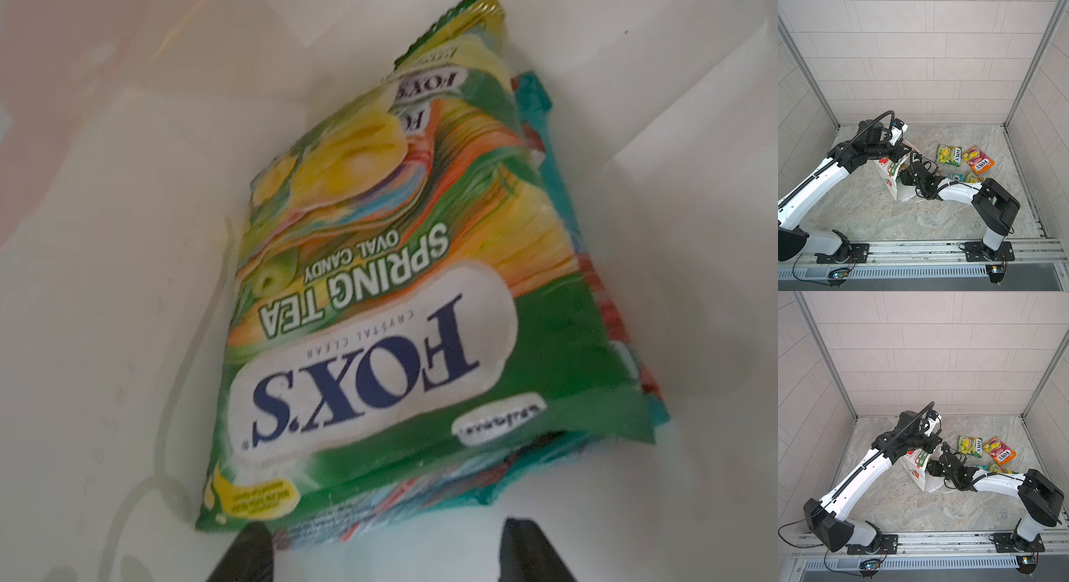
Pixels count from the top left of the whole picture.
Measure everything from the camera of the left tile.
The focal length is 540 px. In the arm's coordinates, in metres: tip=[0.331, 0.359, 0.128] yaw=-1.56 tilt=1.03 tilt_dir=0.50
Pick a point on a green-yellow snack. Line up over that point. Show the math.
Green-yellow snack: pixel (376, 293)
Where the gripper would land: (588, 519)
Error right in the picture ≈ -0.036 m
Error up in the picture ≈ 0.062 m
Picture right, in the arm's axes = (cos(yaw), sin(yaw)) = (cos(-1.56), sin(-1.56)) = (0.011, -1.000)
Picture up, in the arm's axes = (-sin(yaw), cos(yaw)) = (1.000, 0.011)
Move = error right × picture right + error up × picture up = -0.036 × (0.011, -1.000) + 0.062 × (1.000, 0.011) = (0.062, 0.037) m
Goal = tip + move = (0.331, 0.359) + (0.062, 0.037) = (0.393, 0.396) m
Length of the move = √(0.062² + 0.037²) = 0.072 m
Lined up to begin with (within 0.02 m)? 0.072 ≥ 0.02, so no
